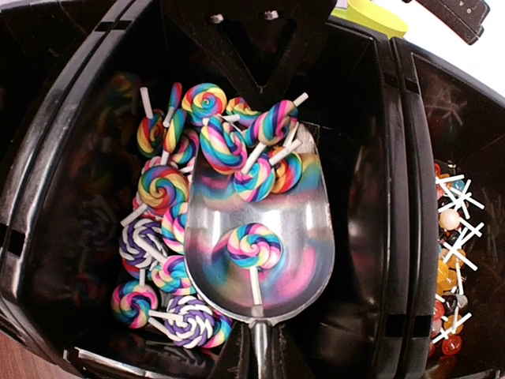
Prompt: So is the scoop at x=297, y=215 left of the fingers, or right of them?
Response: right

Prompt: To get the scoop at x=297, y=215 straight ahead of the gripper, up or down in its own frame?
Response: up

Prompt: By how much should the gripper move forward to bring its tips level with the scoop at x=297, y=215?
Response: around 1.3 in

